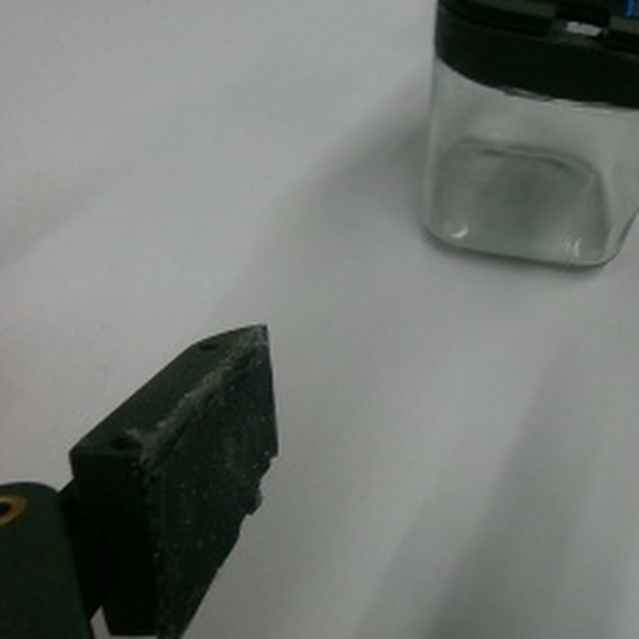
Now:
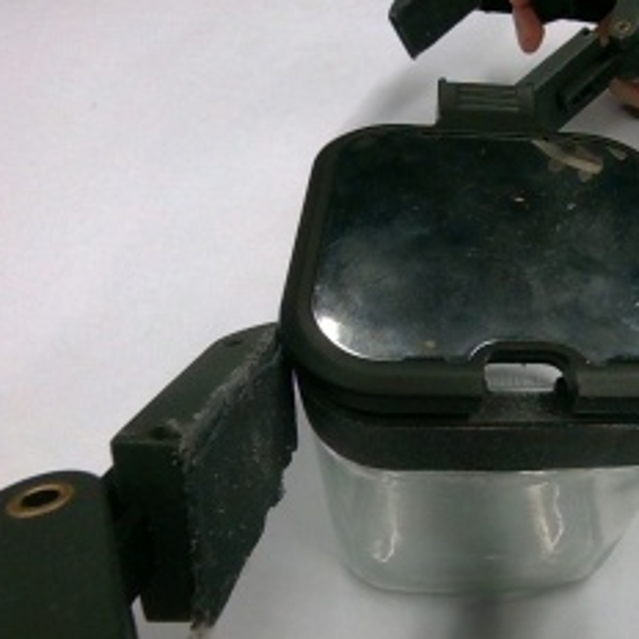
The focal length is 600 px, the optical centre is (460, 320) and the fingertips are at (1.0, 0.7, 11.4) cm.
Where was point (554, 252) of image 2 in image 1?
out of view
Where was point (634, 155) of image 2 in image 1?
out of view
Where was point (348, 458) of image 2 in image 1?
[451, 67]
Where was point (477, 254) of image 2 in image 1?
out of view
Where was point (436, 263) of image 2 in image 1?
out of view
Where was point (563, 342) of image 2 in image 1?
[612, 7]
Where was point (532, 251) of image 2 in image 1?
out of view
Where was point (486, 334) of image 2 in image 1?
out of view
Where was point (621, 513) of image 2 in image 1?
[638, 174]
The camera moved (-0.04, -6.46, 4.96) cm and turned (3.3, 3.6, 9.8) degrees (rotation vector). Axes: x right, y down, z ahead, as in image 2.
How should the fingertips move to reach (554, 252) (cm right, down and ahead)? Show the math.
Same point in image 1: out of view, so can't triangulate
Estimated depth ≈ 9.1 cm
Right of the camera = (x − centre x) × depth ÷ focal length = (554 − 460) × 9.1 ÷ 600 = 1.4 cm
Down from the camera = (y − centre y) × depth ÷ focal length = (252 − 320) × 9.1 ÷ 600 = -1.0 cm
Offset = (right, down, depth) − fingertips = (1.4, -1.0, 9.1) − (1.0, 0.7, 11.4) = (0.4, -1.7, -2.3) cm
Between the fingers? no
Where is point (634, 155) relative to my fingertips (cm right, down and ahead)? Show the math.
Same point in image 1: out of view, so can't triangulate
Estimated depth ≈ 11.5 cm
Right of the camera = (x − centre x) × depth ÷ focal length = (634 − 460) × 11.5 ÷ 600 = 3.3 cm
Down from the camera = (y − centre y) × depth ÷ focal length = (155 − 320) × 11.5 ÷ 600 = -3.2 cm
Offset = (right, down, depth) − fingertips = (3.3, -3.2, 11.5) − (1.0, 0.7, 11.4) = (2.3, -3.9, 0.1) cm
Between the fingers? no
